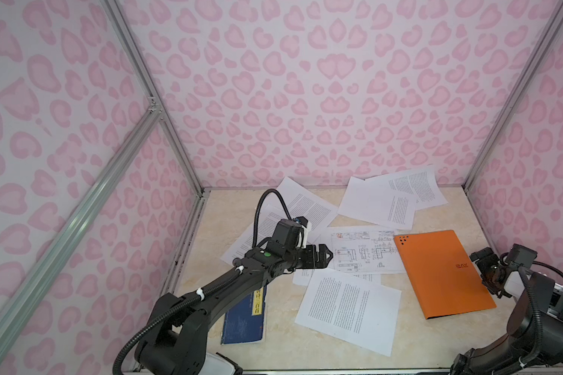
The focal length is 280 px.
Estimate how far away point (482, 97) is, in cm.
95.9
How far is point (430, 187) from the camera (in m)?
1.226
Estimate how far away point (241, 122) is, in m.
1.027
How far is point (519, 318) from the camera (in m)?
0.483
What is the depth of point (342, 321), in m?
0.868
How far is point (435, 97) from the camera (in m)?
0.960
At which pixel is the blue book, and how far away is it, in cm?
(244, 324), 85.4 cm
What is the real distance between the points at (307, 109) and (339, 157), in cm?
24.5
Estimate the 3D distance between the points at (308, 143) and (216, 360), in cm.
79.3
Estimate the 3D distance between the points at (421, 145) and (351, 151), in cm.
27.7
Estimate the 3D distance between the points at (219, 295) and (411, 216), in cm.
84.8
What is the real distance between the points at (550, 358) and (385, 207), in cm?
75.0
